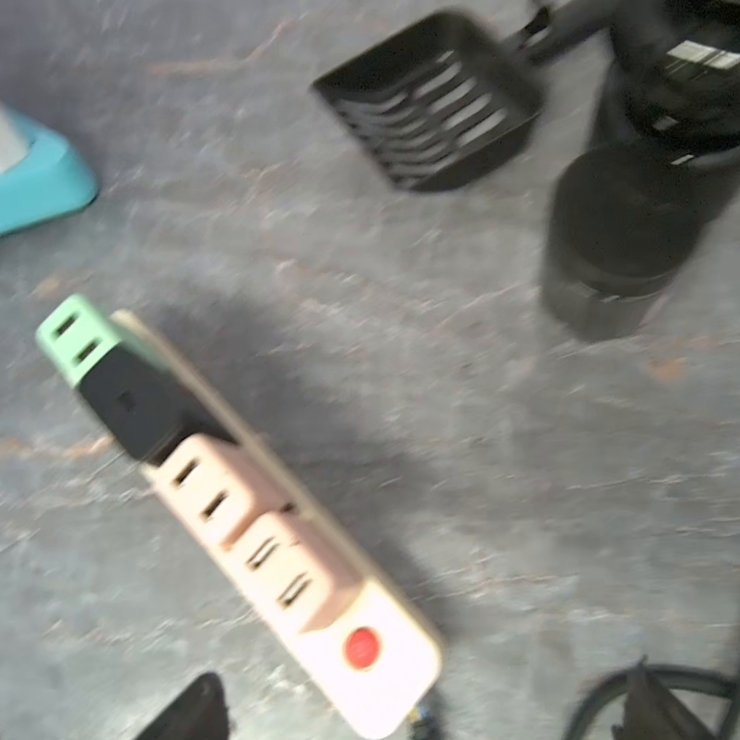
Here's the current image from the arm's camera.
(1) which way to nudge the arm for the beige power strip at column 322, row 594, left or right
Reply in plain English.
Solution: Relative to my fingers, the beige power strip at column 322, row 594 is on my left.
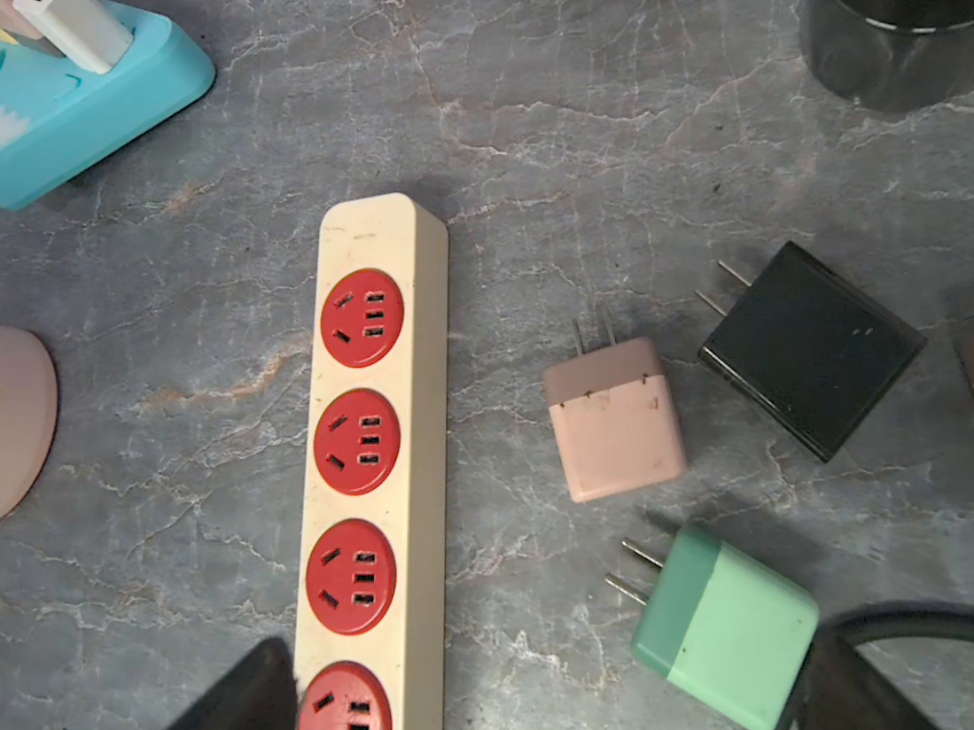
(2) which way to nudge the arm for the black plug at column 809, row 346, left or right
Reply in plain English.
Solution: Relative to my fingers, the black plug at column 809, row 346 is on my right.
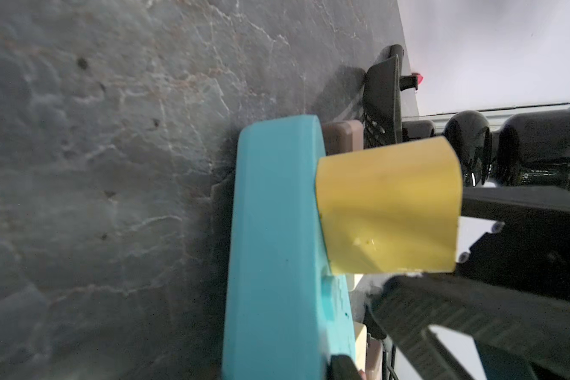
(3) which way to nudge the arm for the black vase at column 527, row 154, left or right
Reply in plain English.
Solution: Relative to my fingers, the black vase at column 527, row 154 is on my right.
